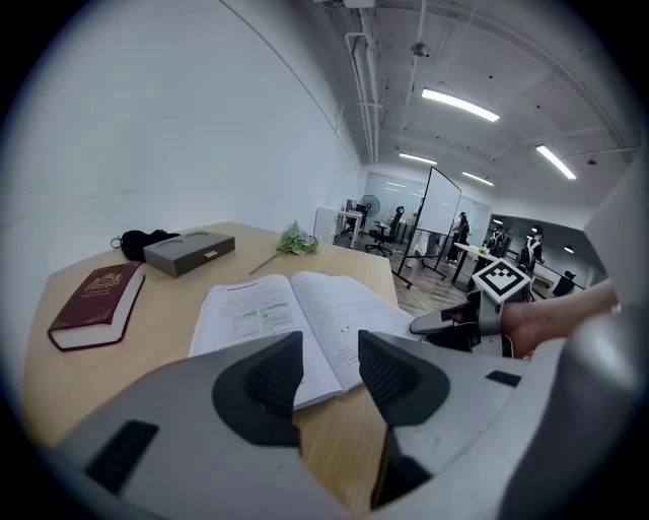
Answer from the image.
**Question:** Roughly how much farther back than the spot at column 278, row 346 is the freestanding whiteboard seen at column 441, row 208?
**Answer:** Roughly 1.81 m.

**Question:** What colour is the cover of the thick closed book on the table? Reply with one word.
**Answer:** Maroon

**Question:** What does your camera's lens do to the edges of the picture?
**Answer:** Wide-angle distortion with dark, rounded corners.

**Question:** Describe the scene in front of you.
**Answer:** An open book lies on a light wooden table, along with a thick closed book, a grey box, a dark fuzzy item and a sprig of flowers with green leaves. Beyond the table is an office-like room with a whiteboard on a stand, office chairs, desks and a few dark figures in the background. At the right, a bare forearm reaches in near a second gripper-like device carrying a black-and-white square marker.

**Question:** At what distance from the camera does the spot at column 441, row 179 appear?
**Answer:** Roughly 1.76 m.

